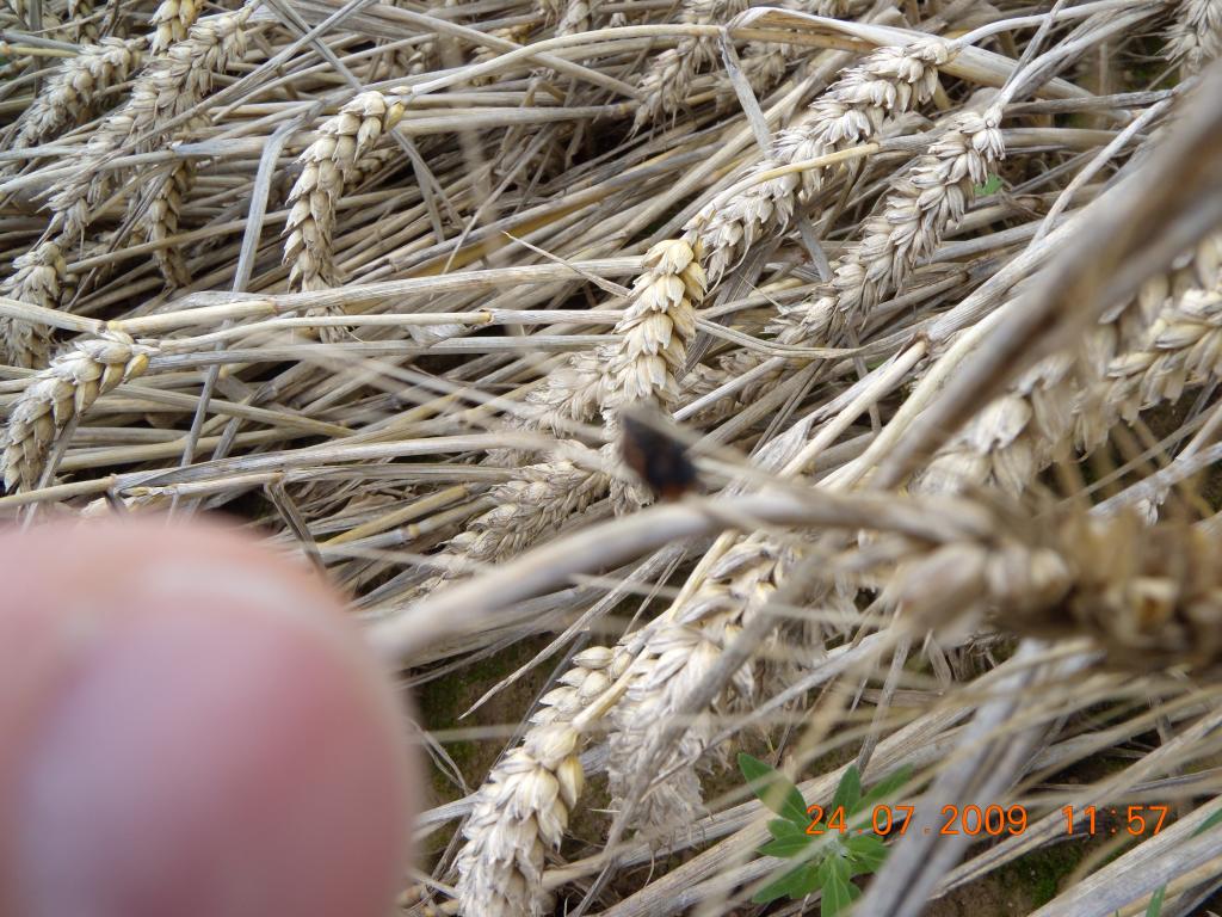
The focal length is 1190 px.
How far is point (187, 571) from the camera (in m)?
0.179
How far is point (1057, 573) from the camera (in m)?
0.186
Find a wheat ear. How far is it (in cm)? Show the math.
Position in the image: (678, 674)
Opposite edges: (634, 825), (747, 540)
Size in pixels = sqrt((747 - 634)**2 + (825 - 540)**2) = 307 px
Actual size ~ 7.3 cm
Distance from the camera = focal length * actual size / size in pixels = 1190 * 7.3 / 307 = 28.3 cm
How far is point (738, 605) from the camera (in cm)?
28.2
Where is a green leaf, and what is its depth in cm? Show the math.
Position in the image: (773, 788)
Opposite edges: (739, 754), (809, 823)
Size in pixels = sqrt((809 - 739)**2 + (823 - 754)**2) = 98 px
Actual size ~ 2.7 cm
Distance from the camera = focal length * actual size / size in pixels = 1190 * 2.7 / 98 = 32.8 cm
